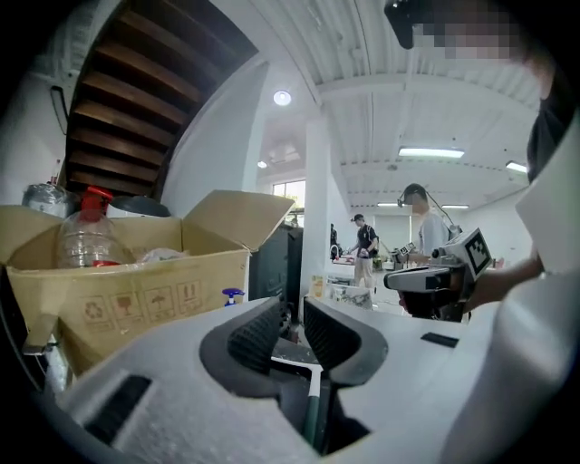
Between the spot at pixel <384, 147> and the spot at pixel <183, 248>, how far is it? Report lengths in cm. 315.8
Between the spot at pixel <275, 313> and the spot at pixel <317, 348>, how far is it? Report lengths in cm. 4.0
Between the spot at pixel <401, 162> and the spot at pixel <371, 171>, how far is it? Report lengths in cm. 71.8
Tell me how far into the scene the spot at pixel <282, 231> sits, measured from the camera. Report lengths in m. 1.195
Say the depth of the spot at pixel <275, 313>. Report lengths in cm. 9.4
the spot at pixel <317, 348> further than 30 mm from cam Yes
